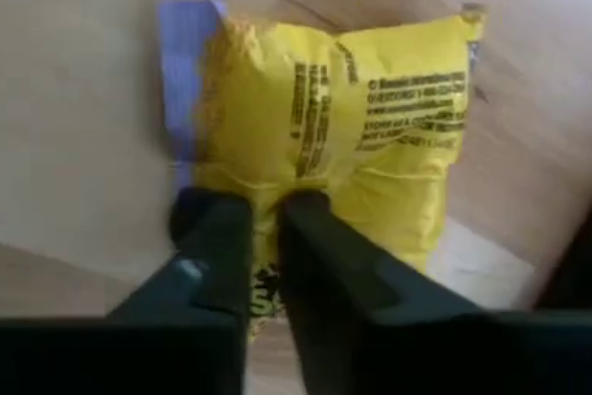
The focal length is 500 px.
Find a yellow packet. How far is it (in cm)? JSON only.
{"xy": [329, 111], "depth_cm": 9.2}
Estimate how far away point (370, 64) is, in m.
0.095
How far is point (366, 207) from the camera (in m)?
0.106
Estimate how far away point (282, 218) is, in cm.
9.6
